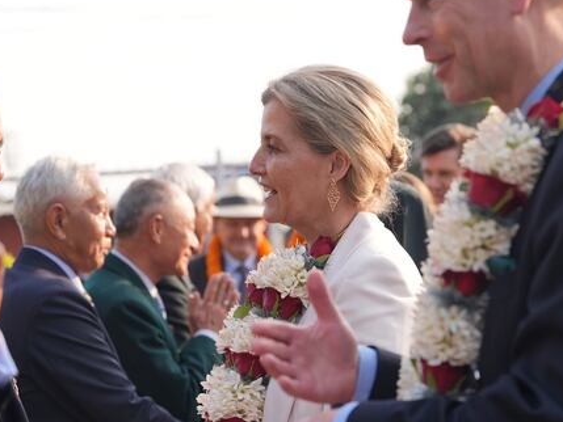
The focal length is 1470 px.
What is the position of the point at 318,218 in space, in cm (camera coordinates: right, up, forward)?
(13, -3, 525)

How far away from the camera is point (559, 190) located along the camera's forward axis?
3.24 metres

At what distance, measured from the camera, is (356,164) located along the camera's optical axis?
17.0 feet

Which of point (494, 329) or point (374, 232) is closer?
point (494, 329)

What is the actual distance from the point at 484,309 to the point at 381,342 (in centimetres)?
117

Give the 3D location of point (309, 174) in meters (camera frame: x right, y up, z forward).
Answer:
(0.10, 0.13, 5.20)

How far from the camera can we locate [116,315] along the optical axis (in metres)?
7.29

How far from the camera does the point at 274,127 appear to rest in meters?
5.27

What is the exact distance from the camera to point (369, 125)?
17.1 feet

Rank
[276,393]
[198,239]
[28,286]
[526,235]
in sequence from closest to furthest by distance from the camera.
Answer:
[526,235] → [276,393] → [28,286] → [198,239]

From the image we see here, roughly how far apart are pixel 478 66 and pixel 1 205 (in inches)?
813

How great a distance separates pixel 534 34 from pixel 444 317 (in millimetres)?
711

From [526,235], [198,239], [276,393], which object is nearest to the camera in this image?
[526,235]

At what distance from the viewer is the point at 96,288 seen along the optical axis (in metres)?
7.60

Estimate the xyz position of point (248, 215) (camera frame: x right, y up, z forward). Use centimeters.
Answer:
(-26, -4, 1156)

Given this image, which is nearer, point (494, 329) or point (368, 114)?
point (494, 329)

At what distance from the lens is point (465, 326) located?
351 cm

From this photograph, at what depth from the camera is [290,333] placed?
3.68 m

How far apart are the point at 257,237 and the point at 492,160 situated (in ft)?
27.3

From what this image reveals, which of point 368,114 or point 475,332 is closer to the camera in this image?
point 475,332

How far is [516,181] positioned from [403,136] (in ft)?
6.57

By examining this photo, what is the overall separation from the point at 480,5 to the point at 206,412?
7.41ft

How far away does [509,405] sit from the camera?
3128mm
